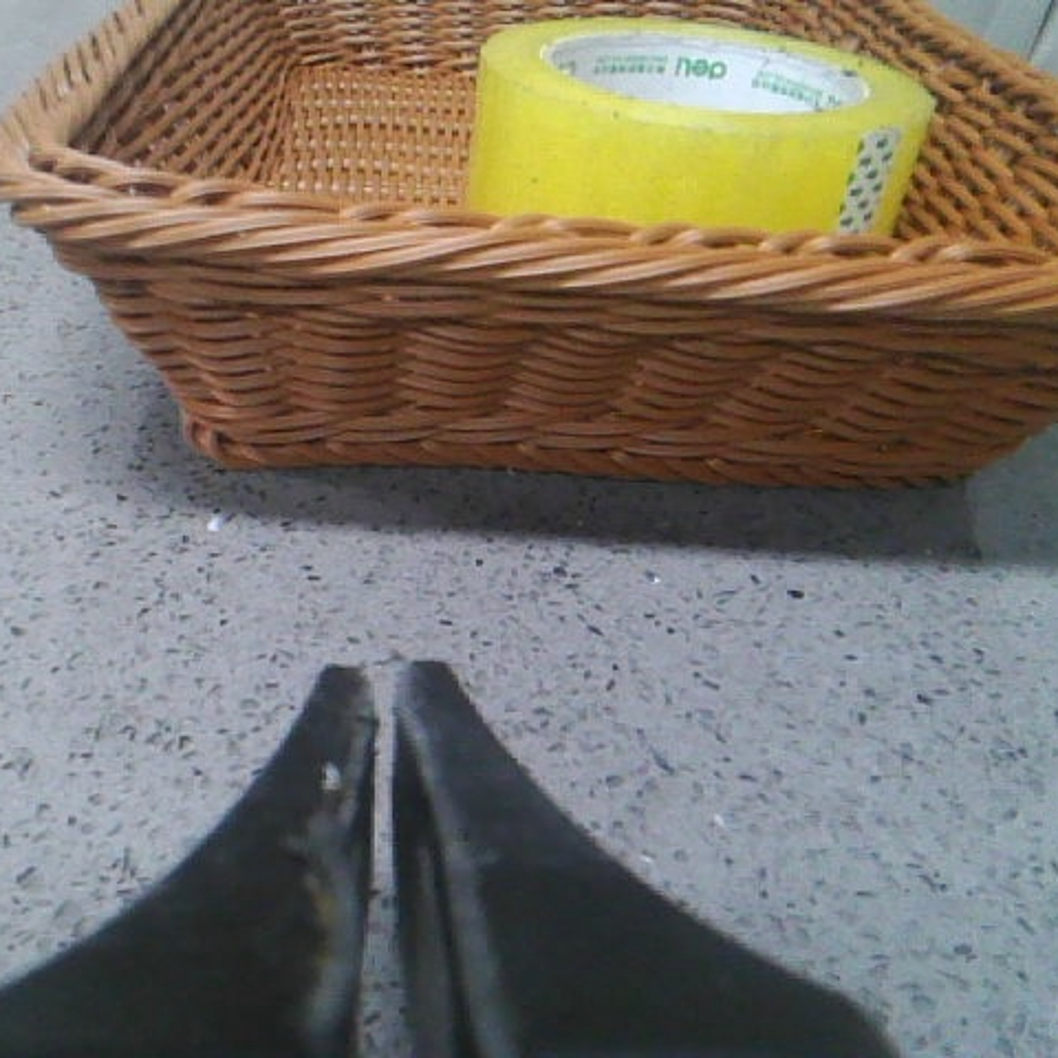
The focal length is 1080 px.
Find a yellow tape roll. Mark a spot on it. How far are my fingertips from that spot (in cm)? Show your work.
Where the fingertips would meet: pixel (378, 793), depth ≈ 11.6 cm
Yellow tape roll: pixel (679, 124), depth ≈ 23.6 cm
Forward = object depth − fingertip depth = 23.6 − 11.6 = 12.0 cm
Right of the fingertips ≈ 6.5 cm
Down from the fingertips ≈ -11.1 cm
Distance = √(forward² + right² + down²) = √(12.0² + 6.5² + (-11.1)²) = 17.6 cm
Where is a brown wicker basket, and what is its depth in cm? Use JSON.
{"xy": [558, 331], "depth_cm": 18.8}
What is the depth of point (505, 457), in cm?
22.8
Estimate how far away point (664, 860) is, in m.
0.160
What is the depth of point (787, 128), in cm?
23.6
